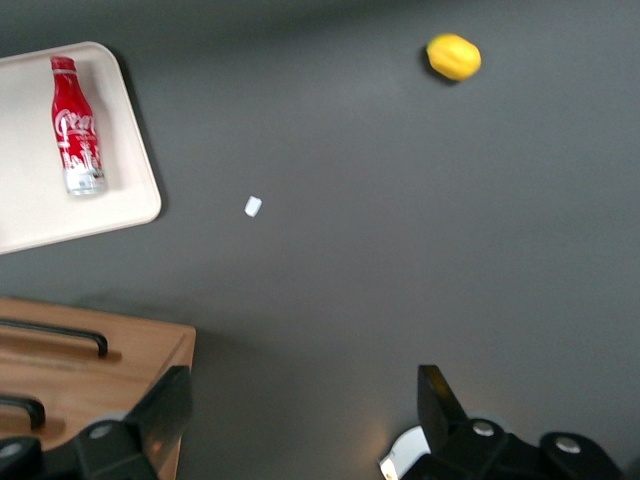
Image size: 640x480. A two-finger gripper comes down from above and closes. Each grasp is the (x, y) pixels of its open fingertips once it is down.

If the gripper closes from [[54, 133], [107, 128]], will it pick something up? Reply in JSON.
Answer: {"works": true}

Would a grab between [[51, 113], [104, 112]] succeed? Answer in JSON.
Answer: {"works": true}

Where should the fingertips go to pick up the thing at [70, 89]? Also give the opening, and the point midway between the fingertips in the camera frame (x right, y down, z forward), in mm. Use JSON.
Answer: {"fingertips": [[51, 129], [110, 137]], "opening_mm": 85, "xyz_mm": [-365, -160, 573]}

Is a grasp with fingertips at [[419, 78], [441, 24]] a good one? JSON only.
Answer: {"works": false, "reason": "slips"}

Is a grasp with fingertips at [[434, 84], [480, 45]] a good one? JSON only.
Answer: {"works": true}

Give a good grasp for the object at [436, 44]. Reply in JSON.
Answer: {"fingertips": [[438, 81], [462, 36]]}

